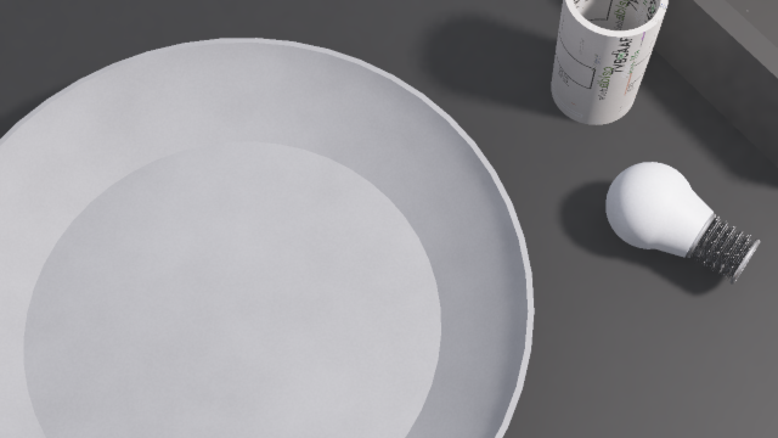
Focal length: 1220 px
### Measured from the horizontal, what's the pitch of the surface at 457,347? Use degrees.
36

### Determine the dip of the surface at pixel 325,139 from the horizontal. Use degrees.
36

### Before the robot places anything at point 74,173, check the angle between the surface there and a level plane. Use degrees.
37

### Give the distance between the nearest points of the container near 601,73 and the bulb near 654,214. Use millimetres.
25

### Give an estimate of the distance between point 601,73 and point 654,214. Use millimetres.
49

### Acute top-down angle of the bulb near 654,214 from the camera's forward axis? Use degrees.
52

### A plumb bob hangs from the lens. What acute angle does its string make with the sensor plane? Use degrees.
64

